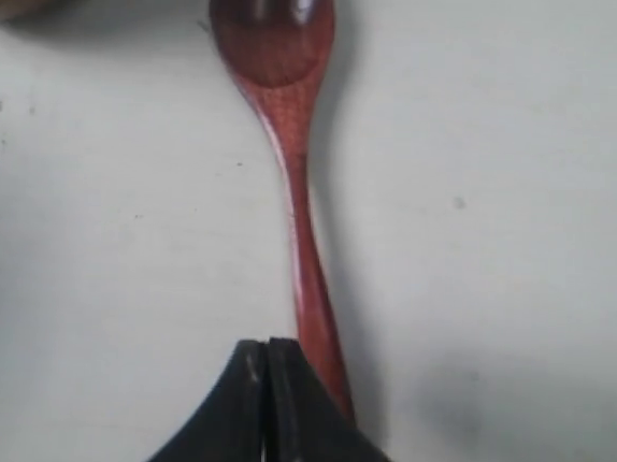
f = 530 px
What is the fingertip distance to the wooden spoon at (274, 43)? 111 mm
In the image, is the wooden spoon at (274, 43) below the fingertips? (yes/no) no
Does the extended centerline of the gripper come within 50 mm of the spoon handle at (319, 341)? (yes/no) yes
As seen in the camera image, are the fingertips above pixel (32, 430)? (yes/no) yes
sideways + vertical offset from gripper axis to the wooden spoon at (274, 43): right 2 mm, then up 70 mm
